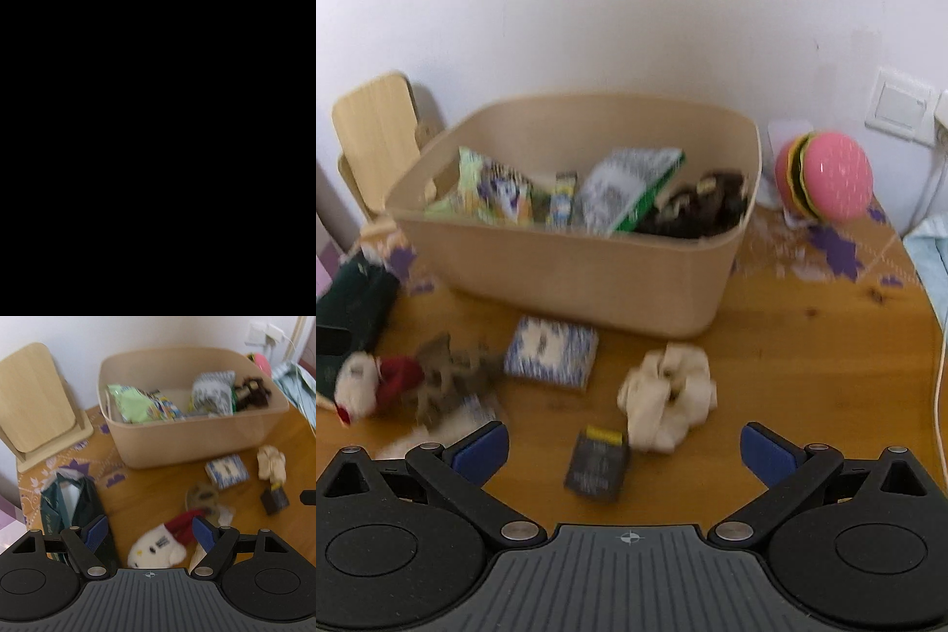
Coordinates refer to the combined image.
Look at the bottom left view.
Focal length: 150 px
> depth of the spot at pixel (237,588)
(A) 22 millimetres (B) 12 millimetres (C) 40 millimetres (D) 75 millimetres
C
> How much more distant than the spot at pixel (120,601) is the spot at pixel (234,533)?
(A) 71 millimetres (B) 45 millimetres
B
> Camera distance of the spot at pixel (72,594)?
(A) 7 millimetres (B) 35 millimetres (C) 12 millimetres (D) 21 millimetres
B
> Which has the larger depth value, the spot at pixel (69,545) or the spot at pixel (182,497)?
(A) the spot at pixel (182,497) (B) the spot at pixel (69,545)
A
> What distance is the spot at pixel (235,580) from the camera at?
(A) 45 millimetres (B) 75 millimetres (C) 27 millimetres (D) 126 millimetres
A
